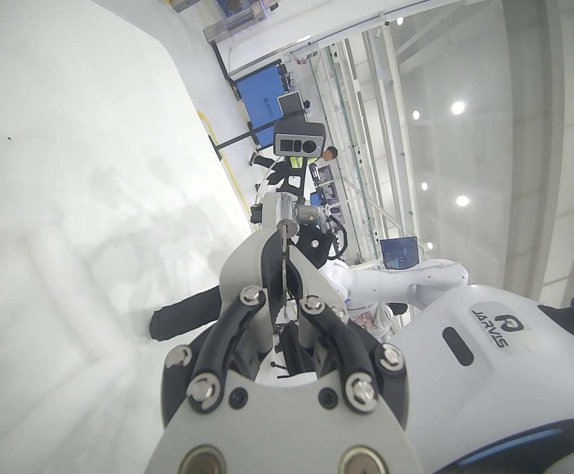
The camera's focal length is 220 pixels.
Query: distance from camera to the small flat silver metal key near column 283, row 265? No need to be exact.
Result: Roughly 13 cm.
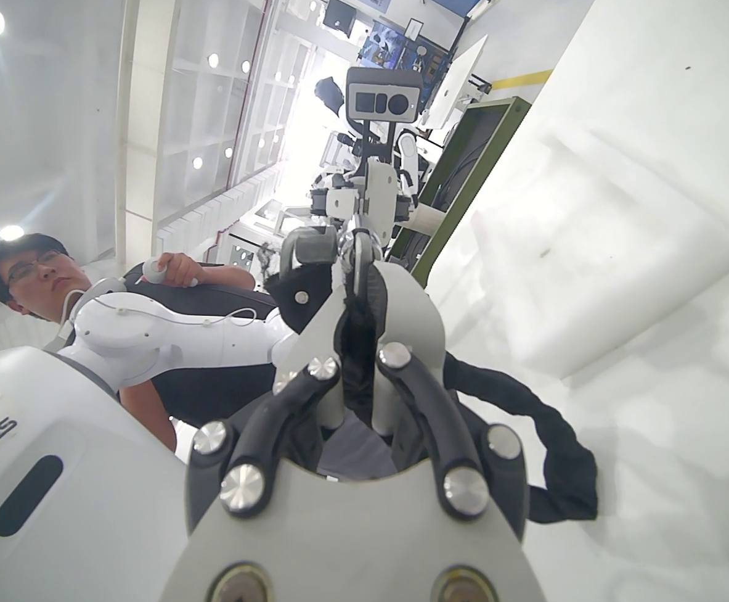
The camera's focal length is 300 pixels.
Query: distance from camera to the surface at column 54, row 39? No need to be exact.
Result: Roughly 276 cm.
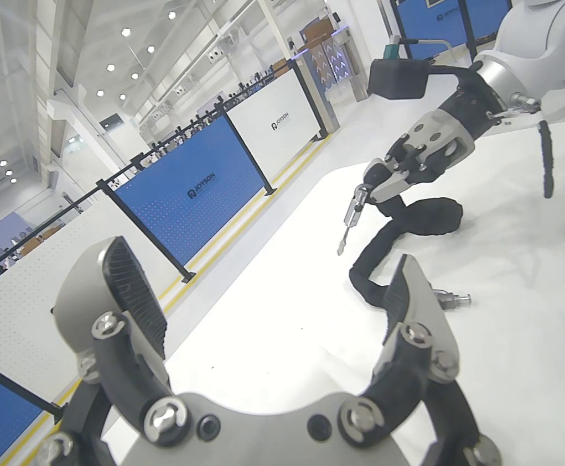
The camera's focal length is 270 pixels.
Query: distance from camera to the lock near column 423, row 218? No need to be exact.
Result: Roughly 37 cm.
